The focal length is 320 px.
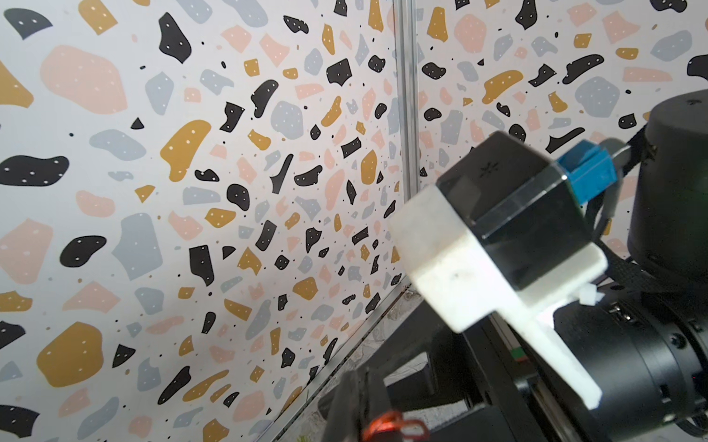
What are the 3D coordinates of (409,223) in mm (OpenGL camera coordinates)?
(17, -1, -92)

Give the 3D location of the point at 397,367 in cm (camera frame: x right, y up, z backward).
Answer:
(2.1, -6.6, -15.4)

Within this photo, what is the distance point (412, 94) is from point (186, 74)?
0.437m

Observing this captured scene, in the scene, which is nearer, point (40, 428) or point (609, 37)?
point (40, 428)

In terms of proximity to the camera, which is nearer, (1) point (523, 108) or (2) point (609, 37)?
(2) point (609, 37)

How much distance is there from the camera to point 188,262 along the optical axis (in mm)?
418

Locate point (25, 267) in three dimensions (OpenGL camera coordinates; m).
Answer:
(-0.301, -0.039, -0.304)

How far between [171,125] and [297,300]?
347mm

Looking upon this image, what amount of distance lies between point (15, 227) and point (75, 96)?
12.0 cm

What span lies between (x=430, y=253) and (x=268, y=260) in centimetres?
46.7

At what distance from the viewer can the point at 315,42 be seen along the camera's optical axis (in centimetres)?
47.3

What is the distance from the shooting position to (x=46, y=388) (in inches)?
13.42

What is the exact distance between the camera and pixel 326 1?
47.0 cm

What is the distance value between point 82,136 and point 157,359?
0.267 m

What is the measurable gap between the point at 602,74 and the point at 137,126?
632 mm

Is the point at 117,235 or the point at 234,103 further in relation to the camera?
the point at 234,103

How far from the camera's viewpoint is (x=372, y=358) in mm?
158

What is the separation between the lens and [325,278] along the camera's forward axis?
632mm

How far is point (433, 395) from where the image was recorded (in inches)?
6.85

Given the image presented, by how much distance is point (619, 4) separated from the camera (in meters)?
0.422

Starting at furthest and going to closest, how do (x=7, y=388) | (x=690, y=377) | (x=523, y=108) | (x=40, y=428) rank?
(x=523, y=108), (x=40, y=428), (x=7, y=388), (x=690, y=377)

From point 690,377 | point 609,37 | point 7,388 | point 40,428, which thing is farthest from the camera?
point 609,37

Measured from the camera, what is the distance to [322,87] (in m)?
0.505
